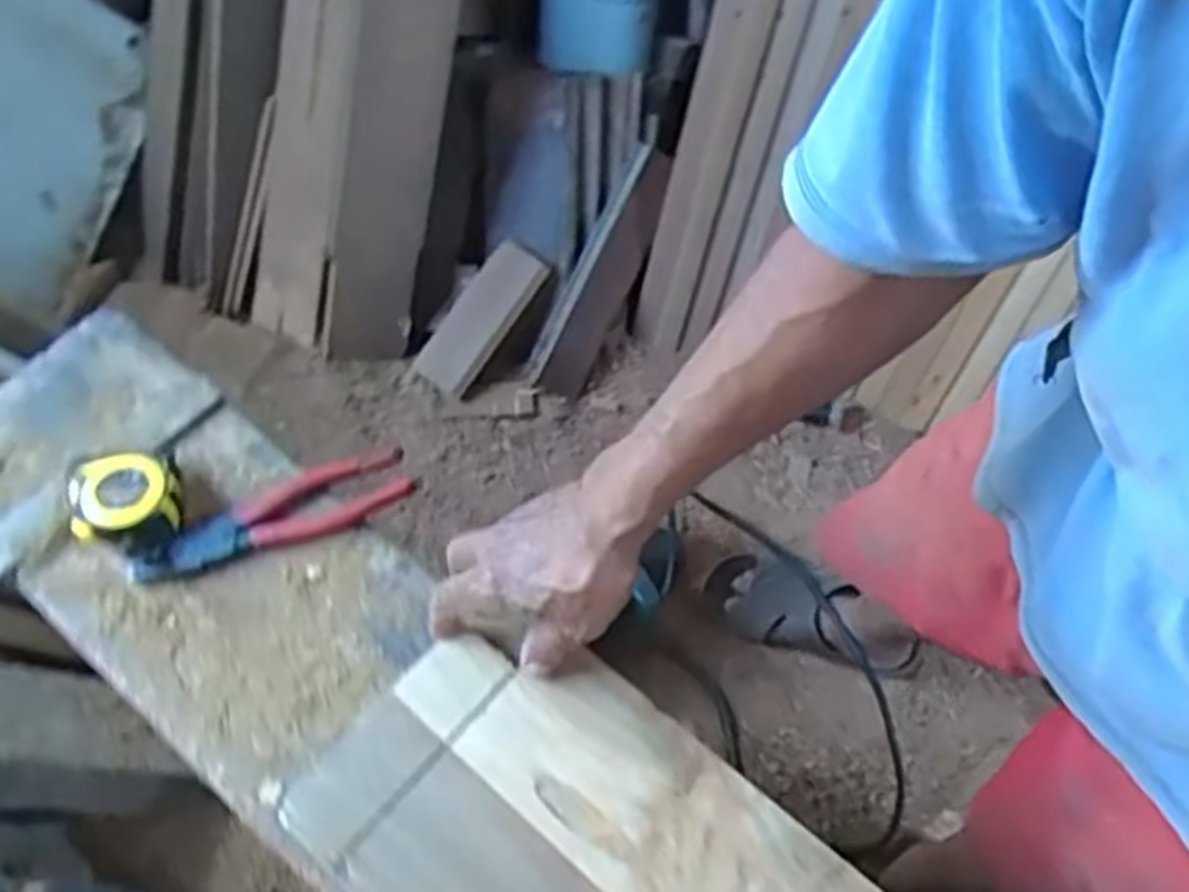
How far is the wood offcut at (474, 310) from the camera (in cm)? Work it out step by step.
Edges: (530, 252), (433, 386)
Real size across the line of sight: about 23.1 cm
Size in the image = sqrt((530 - 433)^2 + (386 - 252)^2) = 165 px
Focal length: about 1030 px
Distance = focal length * real size / size in the image = 1030 * 23.1 / 165 = 144.2 cm
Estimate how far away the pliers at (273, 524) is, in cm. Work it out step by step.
Edges: (135, 582), (415, 478)
Real size across the line of sight: about 20.8 cm
Size in the image = sqrt((415 - 135)^2 + (582 - 478)^2) = 299 px
Distance = focal length * real size / size in the image = 1030 * 20.8 / 299 = 71.7 cm
